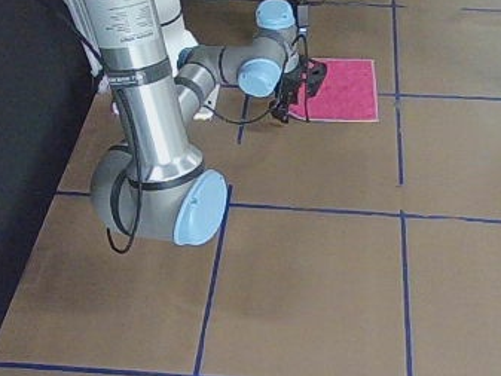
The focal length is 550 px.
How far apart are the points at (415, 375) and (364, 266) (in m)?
0.25
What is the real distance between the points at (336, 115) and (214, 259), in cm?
51.4
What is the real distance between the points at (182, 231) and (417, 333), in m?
0.53
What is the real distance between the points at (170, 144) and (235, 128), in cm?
64.2
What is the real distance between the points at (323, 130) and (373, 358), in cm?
61.2
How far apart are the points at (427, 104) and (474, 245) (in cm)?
45.1
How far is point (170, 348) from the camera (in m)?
1.06
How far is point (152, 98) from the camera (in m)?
0.73
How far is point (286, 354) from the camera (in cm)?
105.4
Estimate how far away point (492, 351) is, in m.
1.06
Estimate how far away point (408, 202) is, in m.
1.26
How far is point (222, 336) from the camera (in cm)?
107.4
